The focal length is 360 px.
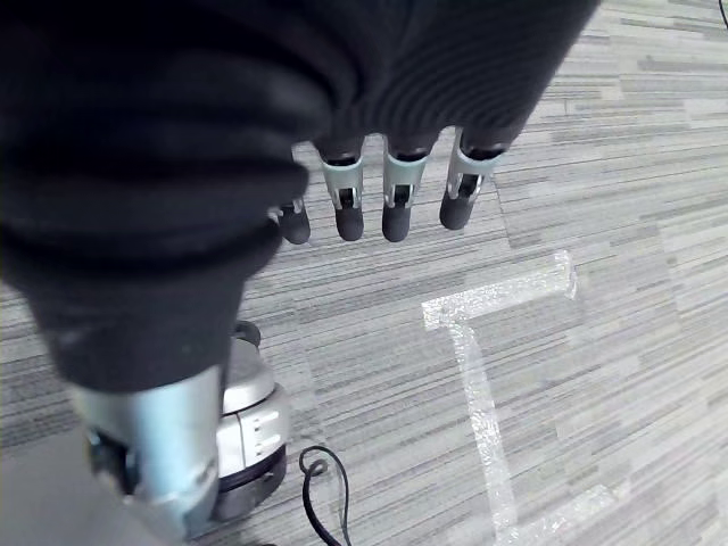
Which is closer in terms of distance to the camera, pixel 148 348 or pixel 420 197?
pixel 148 348

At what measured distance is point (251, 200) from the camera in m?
0.08

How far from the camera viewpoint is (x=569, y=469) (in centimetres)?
74.9

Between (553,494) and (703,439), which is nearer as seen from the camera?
(553,494)

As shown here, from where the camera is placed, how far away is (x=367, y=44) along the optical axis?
61 mm

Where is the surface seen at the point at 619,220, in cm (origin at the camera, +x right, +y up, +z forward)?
(64.8, 16.7, 85.8)

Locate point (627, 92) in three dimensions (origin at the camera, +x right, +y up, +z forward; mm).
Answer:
(711, 502, 909)

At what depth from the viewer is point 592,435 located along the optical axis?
30.51 inches

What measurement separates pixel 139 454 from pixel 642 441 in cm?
105.6

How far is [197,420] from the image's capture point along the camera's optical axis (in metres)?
0.14

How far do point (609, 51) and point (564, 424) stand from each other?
0.92 meters

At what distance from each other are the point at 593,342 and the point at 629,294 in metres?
0.17

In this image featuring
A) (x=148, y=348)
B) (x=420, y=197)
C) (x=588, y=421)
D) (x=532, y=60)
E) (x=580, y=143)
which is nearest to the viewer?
(x=532, y=60)

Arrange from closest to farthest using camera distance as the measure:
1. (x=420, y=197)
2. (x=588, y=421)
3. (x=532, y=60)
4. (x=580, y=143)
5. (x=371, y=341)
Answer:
(x=532, y=60)
(x=371, y=341)
(x=420, y=197)
(x=588, y=421)
(x=580, y=143)

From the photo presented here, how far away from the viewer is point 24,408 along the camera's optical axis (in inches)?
18.05

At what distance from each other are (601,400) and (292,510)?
69.0 cm

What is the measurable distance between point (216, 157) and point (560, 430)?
0.88 metres

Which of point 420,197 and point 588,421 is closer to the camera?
point 420,197

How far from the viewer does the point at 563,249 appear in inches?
31.28

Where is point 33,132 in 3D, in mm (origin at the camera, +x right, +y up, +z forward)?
(-57, 29, 65)

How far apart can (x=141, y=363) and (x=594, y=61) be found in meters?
1.18

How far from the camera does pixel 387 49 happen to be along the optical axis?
0.212ft

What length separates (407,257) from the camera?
67.1 centimetres
